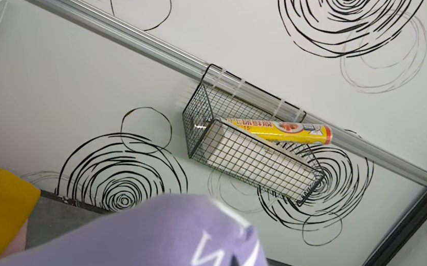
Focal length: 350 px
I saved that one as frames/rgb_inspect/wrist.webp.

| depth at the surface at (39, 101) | 0.72 m |
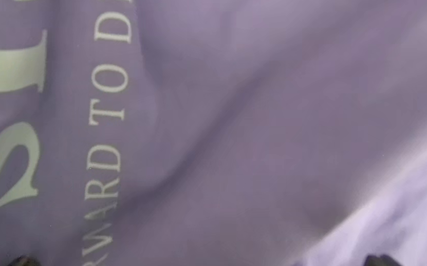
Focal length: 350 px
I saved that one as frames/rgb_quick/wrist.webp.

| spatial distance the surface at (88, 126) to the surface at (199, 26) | 0.04 m |
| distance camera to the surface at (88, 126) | 0.09 m |
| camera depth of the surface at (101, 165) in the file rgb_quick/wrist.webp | 0.10 m |
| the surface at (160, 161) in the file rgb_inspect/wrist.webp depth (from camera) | 0.85 m |
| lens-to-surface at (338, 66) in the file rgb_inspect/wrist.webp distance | 0.78 m |
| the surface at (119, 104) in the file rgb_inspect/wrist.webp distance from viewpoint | 0.76 m |
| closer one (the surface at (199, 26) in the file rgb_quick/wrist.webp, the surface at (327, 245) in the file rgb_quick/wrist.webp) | the surface at (199, 26) in the file rgb_quick/wrist.webp |
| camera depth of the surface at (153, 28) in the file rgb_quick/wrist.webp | 0.09 m |
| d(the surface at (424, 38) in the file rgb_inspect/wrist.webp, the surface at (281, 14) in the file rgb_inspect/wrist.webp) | 0.34 m |
